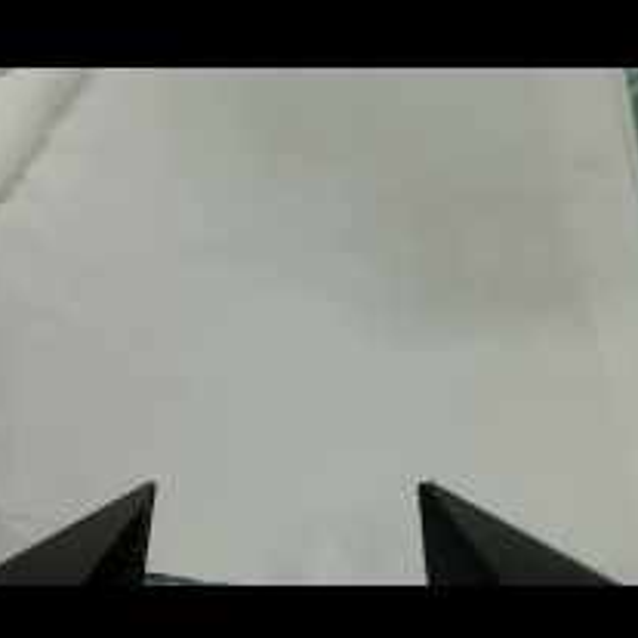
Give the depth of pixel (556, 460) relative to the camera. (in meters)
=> Close to 0.231 meters.
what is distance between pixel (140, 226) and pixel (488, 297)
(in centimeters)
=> Just about 17.4 centimeters.
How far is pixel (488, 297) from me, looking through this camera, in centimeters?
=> 23.3 centimeters.
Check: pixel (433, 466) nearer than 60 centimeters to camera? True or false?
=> True.
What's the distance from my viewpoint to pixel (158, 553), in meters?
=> About 0.374 meters from the camera.
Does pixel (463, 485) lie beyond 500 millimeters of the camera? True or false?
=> False.
